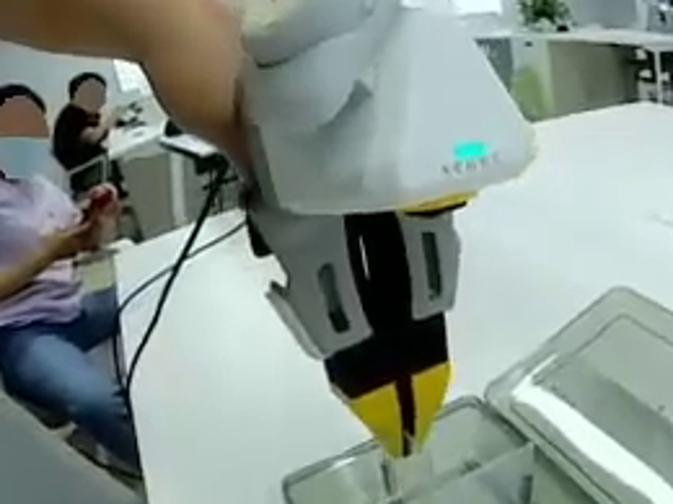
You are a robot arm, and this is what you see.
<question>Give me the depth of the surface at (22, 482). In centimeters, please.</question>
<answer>24.0cm</answer>
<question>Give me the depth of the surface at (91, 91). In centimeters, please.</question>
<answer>293.6cm</answer>
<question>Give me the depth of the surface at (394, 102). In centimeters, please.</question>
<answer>12.9cm</answer>
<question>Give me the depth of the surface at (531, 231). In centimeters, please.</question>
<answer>58.1cm</answer>
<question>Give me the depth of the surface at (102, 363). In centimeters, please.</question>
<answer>118.4cm</answer>
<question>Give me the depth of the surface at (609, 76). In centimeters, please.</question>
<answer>365.5cm</answer>
